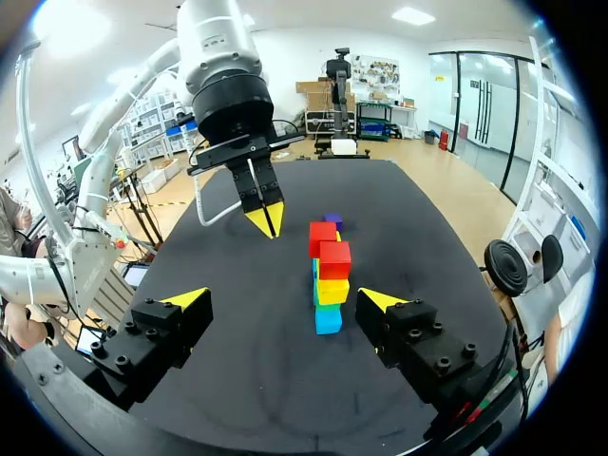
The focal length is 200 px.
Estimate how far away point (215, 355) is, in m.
0.21
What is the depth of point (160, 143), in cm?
399.0
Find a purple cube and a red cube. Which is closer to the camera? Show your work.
Purple cube: at (336, 216), depth ≈ 39.0 cm
Red cube: at (334, 260), depth ≈ 18.8 cm
Compare the depths: 18.8 < 39.0
Closer: red cube
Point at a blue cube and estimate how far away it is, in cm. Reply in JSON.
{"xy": [328, 320], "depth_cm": 22.0}
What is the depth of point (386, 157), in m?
2.77
